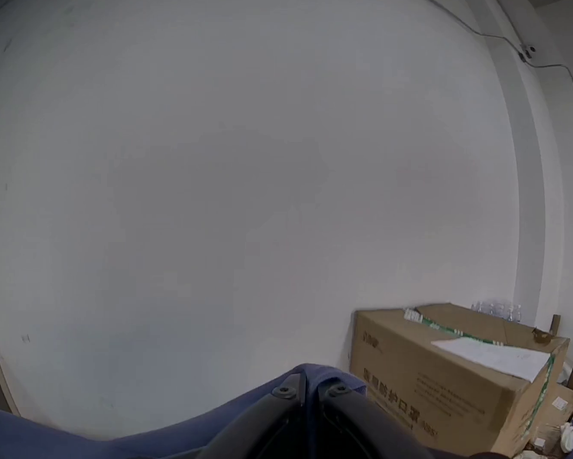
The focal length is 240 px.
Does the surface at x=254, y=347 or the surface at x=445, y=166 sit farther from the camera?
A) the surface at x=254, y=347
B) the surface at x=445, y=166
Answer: B)
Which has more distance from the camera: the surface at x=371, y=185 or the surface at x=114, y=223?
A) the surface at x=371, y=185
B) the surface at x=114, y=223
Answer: A)
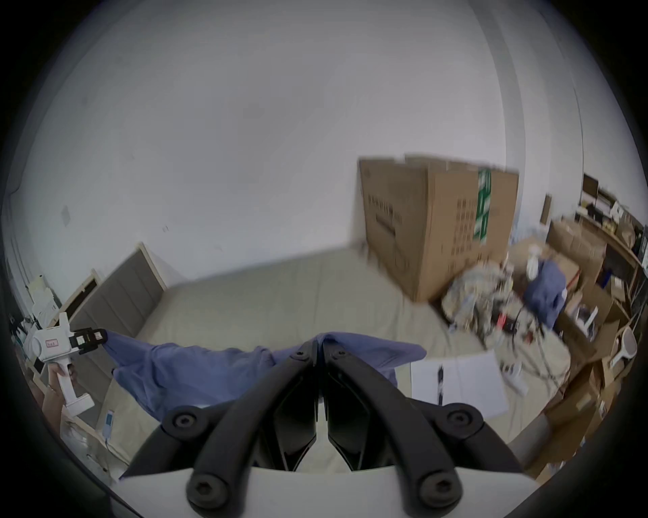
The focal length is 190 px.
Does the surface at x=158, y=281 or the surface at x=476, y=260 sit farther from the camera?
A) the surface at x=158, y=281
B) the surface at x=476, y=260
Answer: A)
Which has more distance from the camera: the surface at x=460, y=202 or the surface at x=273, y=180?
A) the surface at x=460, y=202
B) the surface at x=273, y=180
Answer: B)
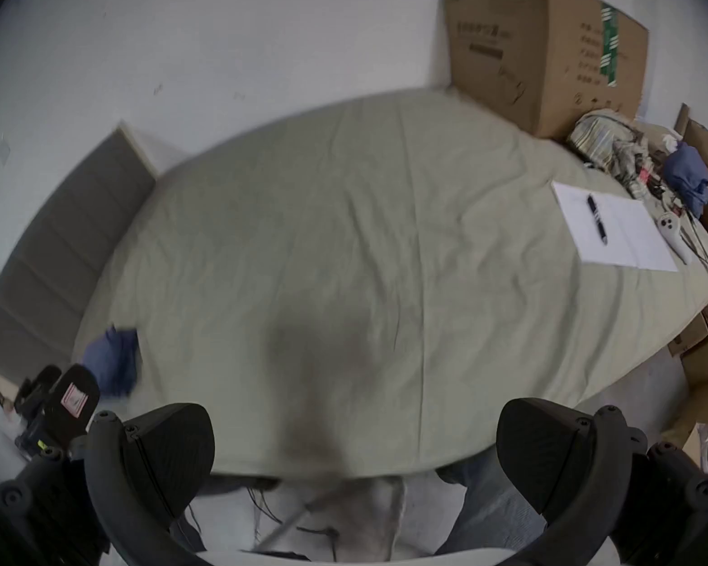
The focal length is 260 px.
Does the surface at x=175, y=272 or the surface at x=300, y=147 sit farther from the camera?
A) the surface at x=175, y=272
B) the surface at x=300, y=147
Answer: B)
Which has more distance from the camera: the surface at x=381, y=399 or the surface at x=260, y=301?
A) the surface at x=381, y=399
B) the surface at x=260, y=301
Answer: B)
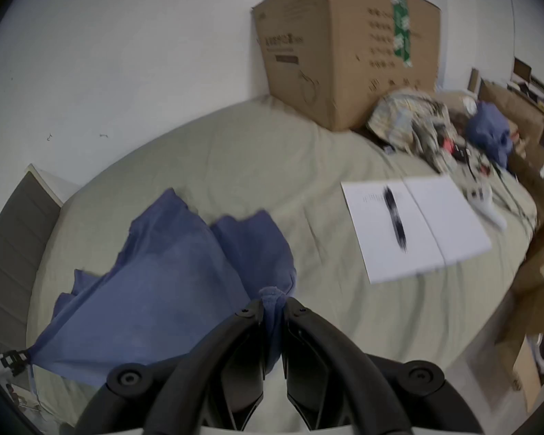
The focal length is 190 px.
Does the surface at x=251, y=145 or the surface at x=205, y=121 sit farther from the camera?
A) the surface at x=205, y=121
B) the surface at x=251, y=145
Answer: A)
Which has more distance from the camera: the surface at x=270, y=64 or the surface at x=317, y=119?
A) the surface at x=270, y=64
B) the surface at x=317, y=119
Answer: A)
